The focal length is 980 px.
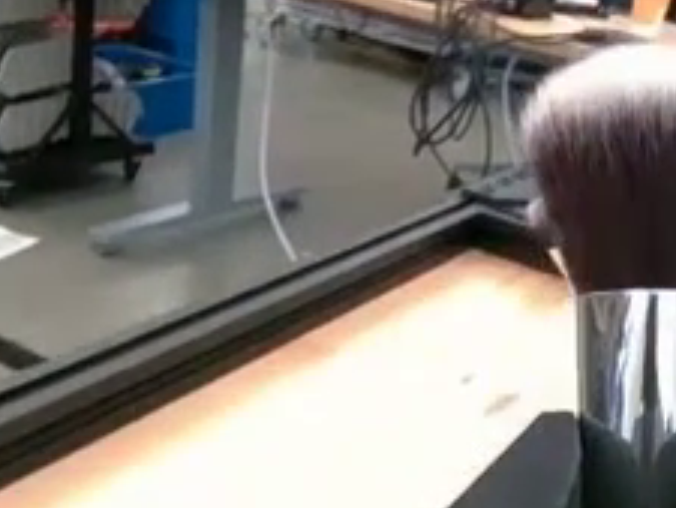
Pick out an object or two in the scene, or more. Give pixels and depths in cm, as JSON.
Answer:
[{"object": "fluffy makeup brush", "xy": [626, 317], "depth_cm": 9.7}]

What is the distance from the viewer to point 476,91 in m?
1.740

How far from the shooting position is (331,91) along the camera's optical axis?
3.988 meters

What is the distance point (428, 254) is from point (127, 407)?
0.593 ft

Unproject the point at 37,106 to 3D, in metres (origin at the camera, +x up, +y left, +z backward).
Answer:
(0.377, 0.751, -2.755)

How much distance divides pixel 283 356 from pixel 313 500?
0.089 m

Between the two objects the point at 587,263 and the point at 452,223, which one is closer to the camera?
the point at 587,263

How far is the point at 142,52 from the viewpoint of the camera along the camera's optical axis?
3.205 m

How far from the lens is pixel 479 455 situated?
0.309m

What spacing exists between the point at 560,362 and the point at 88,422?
0.573 ft

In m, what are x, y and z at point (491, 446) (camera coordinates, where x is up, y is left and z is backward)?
(-0.063, -0.051, -0.316)

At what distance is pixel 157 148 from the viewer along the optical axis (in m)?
3.209

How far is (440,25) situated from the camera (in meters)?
1.746

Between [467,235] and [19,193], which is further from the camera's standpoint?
[19,193]

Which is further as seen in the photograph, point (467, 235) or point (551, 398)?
point (467, 235)

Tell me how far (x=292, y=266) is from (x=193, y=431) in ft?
0.315

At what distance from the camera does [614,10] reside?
1.979 m

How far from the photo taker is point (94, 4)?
286.1 centimetres
